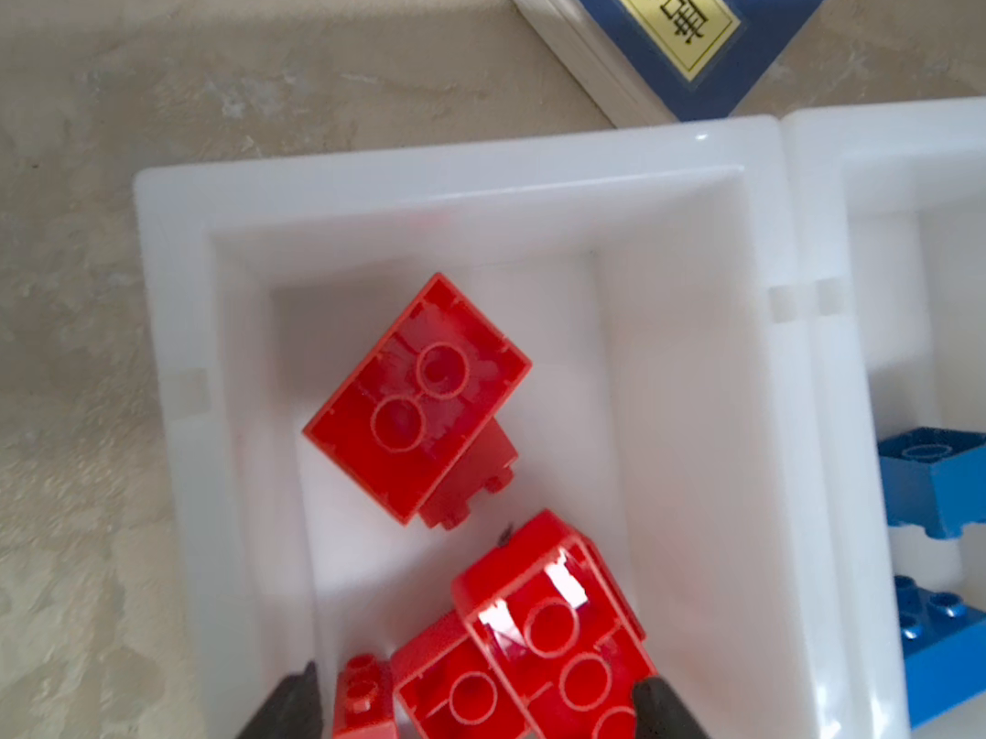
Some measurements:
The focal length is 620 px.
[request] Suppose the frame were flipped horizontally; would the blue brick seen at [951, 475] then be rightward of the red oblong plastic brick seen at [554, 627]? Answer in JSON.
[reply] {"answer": "no"}
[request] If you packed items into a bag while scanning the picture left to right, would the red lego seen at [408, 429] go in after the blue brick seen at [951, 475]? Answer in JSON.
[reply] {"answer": "no"}
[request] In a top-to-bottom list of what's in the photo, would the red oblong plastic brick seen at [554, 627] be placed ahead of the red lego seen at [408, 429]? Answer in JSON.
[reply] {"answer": "no"}
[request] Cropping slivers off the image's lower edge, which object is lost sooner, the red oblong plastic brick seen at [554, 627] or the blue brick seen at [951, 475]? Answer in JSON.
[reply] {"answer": "the red oblong plastic brick"}
